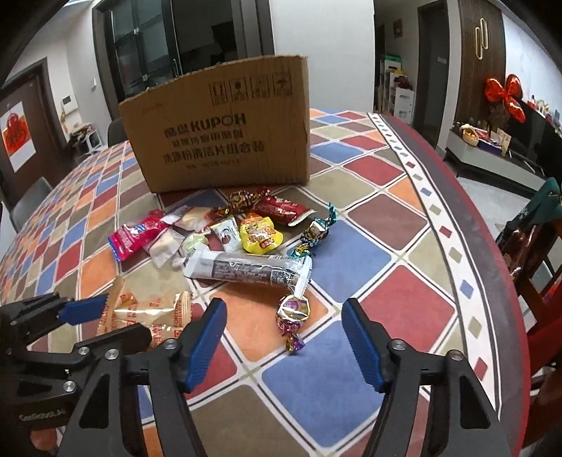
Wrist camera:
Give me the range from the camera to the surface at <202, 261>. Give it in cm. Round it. 17 centimetres
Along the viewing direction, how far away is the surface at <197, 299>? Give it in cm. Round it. 16 centimetres
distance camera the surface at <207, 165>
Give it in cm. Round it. 24 centimetres
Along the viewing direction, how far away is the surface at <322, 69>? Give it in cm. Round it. 96 centimetres
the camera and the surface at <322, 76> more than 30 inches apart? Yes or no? Yes
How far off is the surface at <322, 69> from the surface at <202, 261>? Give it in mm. 1335 millimetres
